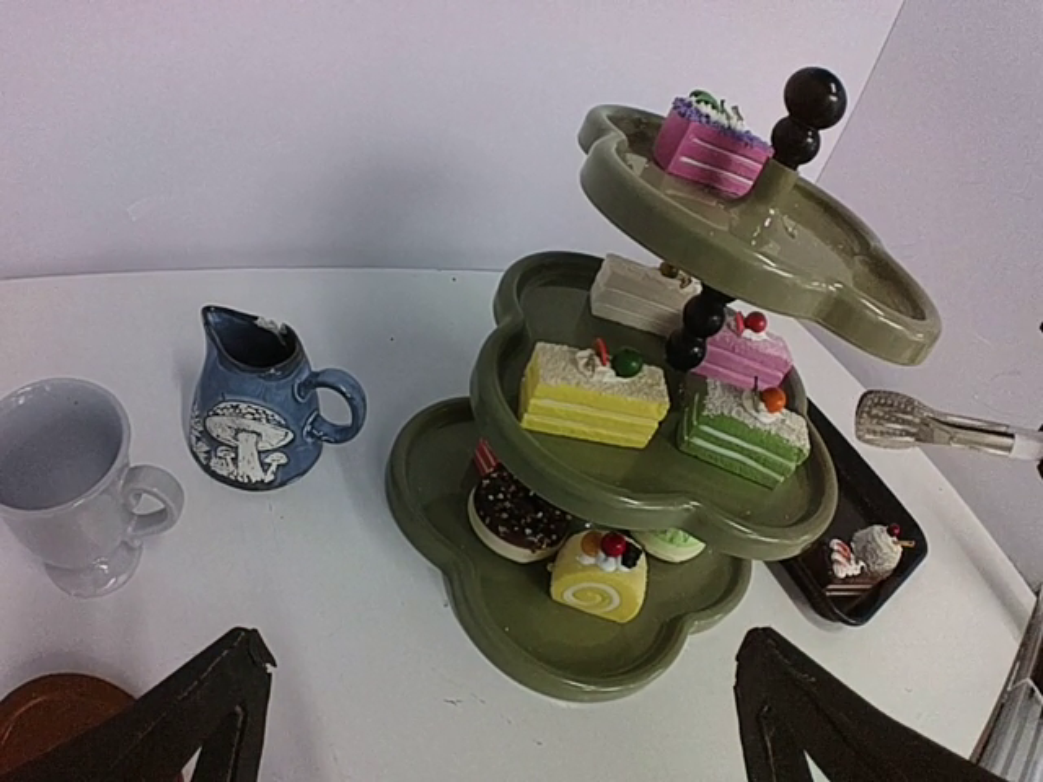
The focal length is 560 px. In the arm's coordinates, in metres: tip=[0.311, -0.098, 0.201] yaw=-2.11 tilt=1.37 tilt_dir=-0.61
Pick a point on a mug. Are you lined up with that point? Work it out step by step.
Mug: pixel (70, 484)
Going straight down, the gripper lands: below the image
Gap right in the image ~ -0.199 m
Gap up in the image ~ 0.111 m
Image right, in the arm's axes = (cos(yaw), sin(yaw)) = (cos(-2.11), sin(-2.11)) = (-0.513, -0.858)
Image up, in the arm's axes = (-sin(yaw), cos(yaw)) = (0.858, -0.513)
Move = gap right * image right + gap up * image up = -0.199 * (-0.513, -0.858) + 0.111 * (0.858, -0.513) = (0.197, 0.114) m
Target = tip + move = (0.311, -0.098) + (0.197, 0.114) = (0.508, 0.016) m
Length of the move = sqrt(0.197**2 + 0.114**2) = 0.228 m
Lined up (within 0.02 m)? 0.228 >= 0.02, so no
